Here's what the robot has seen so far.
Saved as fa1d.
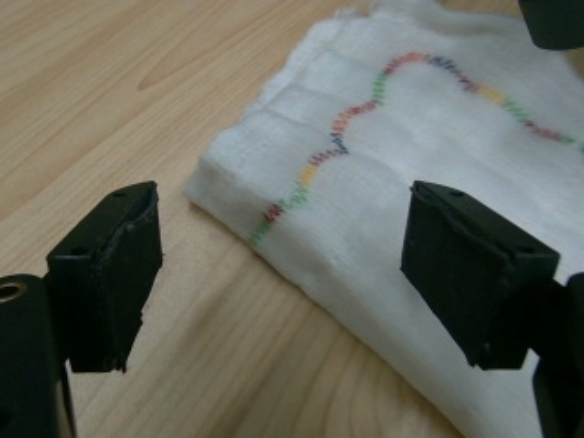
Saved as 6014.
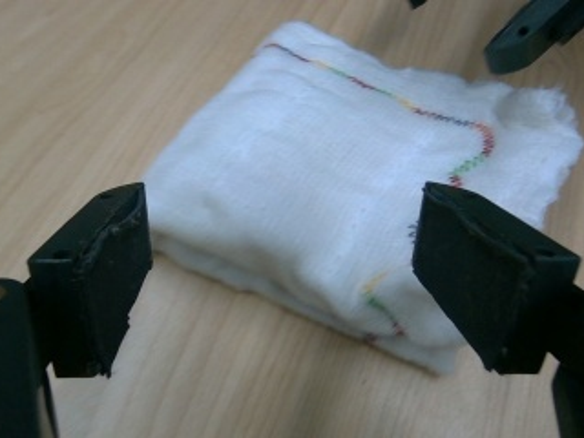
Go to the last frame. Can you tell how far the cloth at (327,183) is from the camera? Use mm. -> 144 mm
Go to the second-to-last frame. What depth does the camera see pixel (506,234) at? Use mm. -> 72 mm
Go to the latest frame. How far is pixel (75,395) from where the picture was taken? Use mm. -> 134 mm
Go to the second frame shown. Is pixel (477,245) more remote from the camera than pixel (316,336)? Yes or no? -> no
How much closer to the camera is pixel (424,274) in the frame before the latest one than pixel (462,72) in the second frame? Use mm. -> 128 mm
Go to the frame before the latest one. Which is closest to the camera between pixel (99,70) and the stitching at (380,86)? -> the stitching at (380,86)
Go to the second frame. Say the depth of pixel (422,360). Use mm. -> 140 mm
